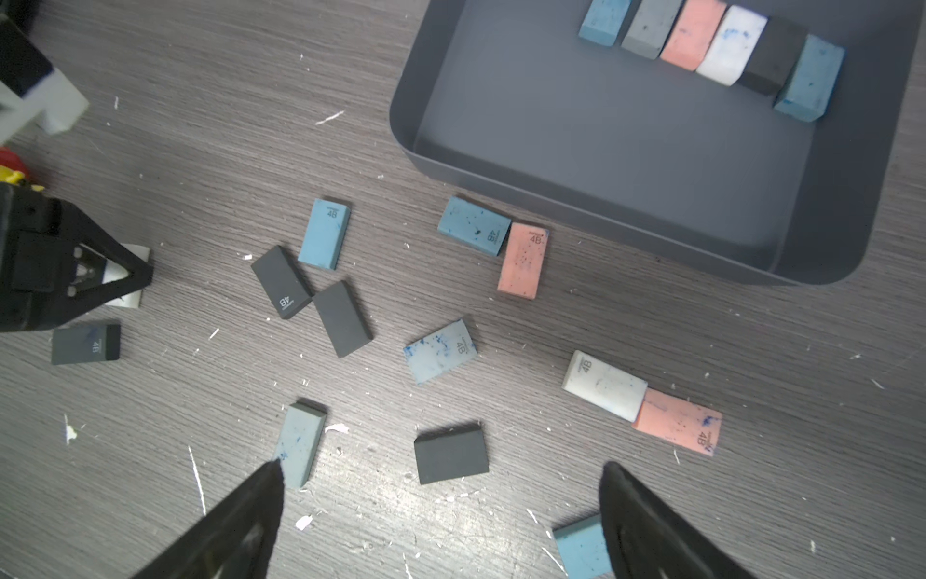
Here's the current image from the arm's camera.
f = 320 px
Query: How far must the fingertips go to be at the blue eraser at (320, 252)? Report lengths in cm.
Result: ~17.9 cm
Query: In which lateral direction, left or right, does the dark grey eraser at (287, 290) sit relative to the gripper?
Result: Left
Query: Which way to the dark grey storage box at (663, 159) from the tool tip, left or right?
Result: Right
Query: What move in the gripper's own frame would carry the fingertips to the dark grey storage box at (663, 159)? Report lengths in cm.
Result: 14.3 cm to the right, 6.4 cm up and 17.1 cm forward
